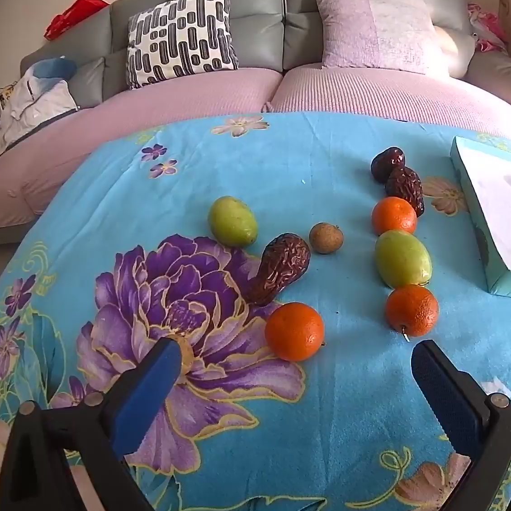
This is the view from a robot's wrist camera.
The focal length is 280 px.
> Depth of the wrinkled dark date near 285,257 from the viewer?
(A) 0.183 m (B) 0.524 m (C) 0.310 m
(A) 0.183 m
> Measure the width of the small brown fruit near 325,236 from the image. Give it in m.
0.026 m
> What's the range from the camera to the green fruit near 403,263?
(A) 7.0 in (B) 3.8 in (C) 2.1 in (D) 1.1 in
(A) 7.0 in
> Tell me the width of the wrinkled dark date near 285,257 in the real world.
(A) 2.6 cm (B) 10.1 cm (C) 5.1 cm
(A) 2.6 cm
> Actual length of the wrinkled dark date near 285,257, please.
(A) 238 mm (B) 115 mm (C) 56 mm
(C) 56 mm
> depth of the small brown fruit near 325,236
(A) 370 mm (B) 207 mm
(B) 207 mm
